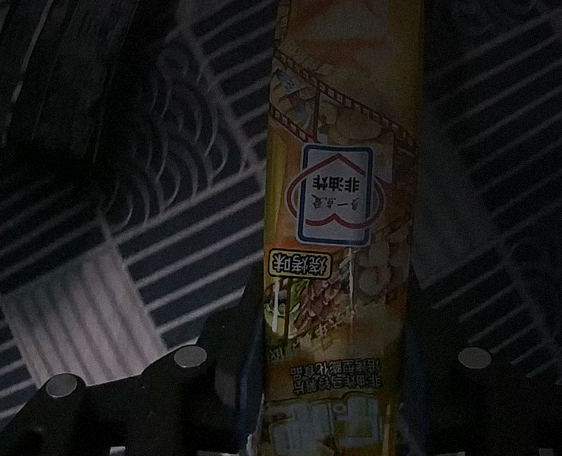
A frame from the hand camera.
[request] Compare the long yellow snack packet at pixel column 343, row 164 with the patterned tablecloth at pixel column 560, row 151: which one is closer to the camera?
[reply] the long yellow snack packet
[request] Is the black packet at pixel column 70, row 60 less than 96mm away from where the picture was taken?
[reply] no
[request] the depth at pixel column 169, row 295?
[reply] ~183mm
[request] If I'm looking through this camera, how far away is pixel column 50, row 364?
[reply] ~187mm
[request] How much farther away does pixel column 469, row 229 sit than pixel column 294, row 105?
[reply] ~66mm
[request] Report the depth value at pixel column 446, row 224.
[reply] ~168mm
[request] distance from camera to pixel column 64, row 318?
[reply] ~188mm
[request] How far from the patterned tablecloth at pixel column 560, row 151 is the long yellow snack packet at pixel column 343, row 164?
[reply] ~123mm
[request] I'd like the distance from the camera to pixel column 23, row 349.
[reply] ~188mm
